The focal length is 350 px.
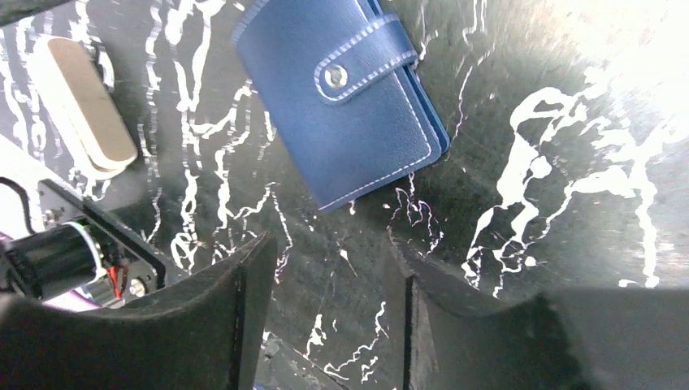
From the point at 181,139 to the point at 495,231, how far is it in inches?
8.41

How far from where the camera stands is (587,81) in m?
0.13

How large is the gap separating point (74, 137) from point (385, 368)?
0.927 ft

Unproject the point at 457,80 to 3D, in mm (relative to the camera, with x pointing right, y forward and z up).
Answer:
(48, 152, 51)

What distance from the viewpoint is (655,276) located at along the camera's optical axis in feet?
0.45

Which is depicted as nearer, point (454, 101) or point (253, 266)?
point (253, 266)

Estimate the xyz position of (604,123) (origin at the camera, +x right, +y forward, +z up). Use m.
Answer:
(0.098, 0.131, 0.028)

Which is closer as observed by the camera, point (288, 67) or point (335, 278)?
point (288, 67)

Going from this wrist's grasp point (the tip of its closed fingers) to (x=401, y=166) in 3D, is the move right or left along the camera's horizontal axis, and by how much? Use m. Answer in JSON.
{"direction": "right", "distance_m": 0.033}

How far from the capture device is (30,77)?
1.080 feet

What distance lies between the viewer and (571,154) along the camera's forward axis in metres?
0.14

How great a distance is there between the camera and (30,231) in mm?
415

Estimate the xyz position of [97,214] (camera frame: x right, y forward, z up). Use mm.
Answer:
(-244, 344, -16)

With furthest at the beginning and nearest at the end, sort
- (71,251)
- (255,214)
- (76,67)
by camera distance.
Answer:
(71,251)
(76,67)
(255,214)

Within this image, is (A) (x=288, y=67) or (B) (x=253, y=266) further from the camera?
(A) (x=288, y=67)

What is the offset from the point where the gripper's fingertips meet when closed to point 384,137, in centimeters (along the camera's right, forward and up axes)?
(2.5, 0.5, 4.4)

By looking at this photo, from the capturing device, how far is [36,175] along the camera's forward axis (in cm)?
38.5

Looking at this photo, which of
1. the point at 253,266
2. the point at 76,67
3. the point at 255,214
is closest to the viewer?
the point at 253,266

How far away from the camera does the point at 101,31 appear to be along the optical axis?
10.20 inches

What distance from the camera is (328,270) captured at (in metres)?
0.22

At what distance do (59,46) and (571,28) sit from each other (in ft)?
1.07

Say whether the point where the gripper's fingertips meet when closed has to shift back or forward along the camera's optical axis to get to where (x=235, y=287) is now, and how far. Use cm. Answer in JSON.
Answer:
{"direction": "back", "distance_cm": 5.7}

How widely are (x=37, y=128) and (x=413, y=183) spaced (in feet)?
1.29

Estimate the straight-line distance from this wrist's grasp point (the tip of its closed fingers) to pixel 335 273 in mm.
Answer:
73

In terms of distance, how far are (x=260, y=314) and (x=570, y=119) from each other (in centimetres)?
13.7

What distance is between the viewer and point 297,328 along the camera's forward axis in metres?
0.25

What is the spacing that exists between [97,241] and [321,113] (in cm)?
29.4
